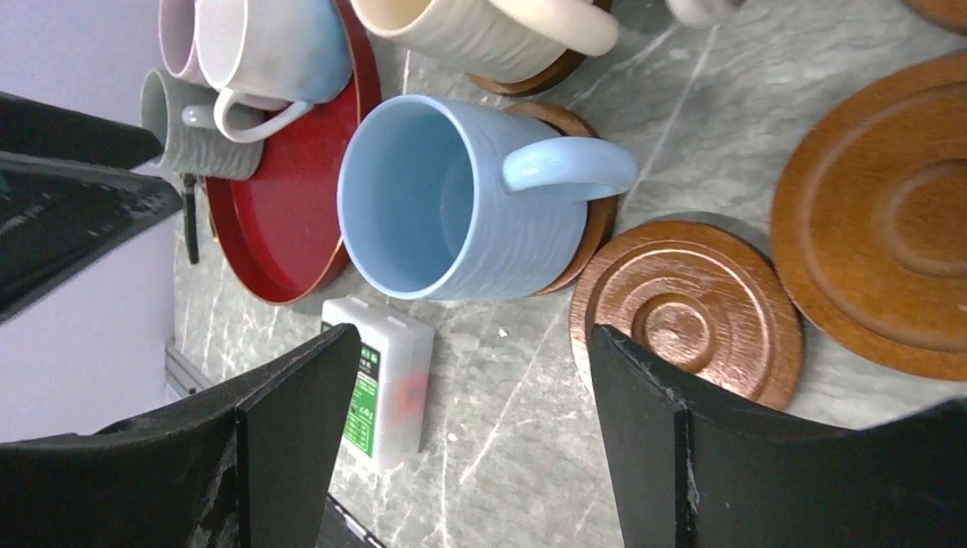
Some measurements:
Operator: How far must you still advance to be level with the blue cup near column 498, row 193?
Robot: 0.068 meters
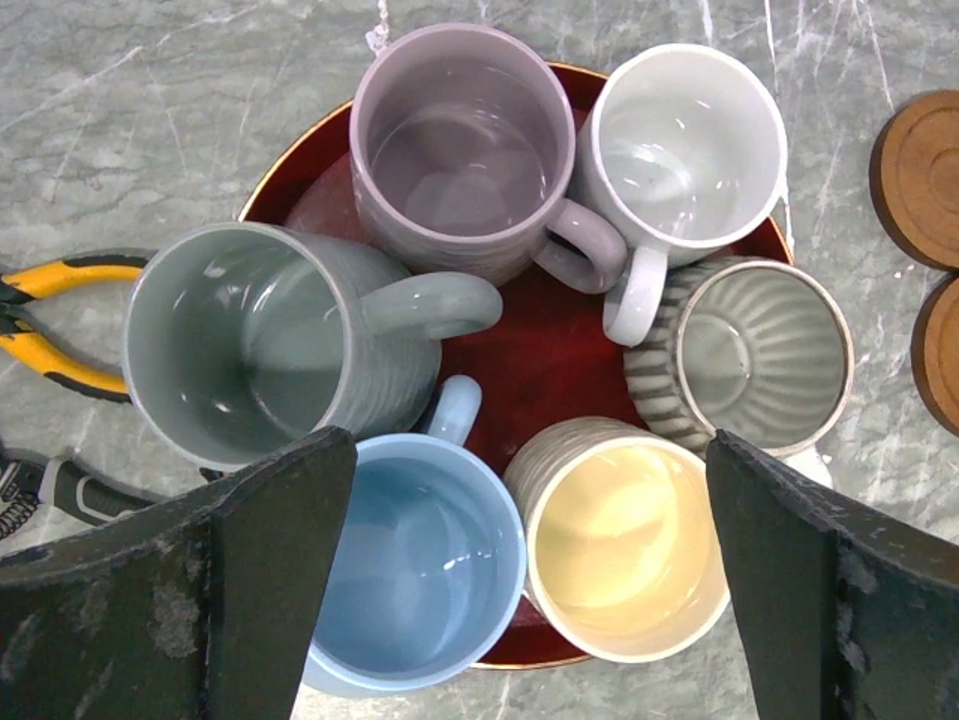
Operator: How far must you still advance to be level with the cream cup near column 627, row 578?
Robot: 0.033 meters
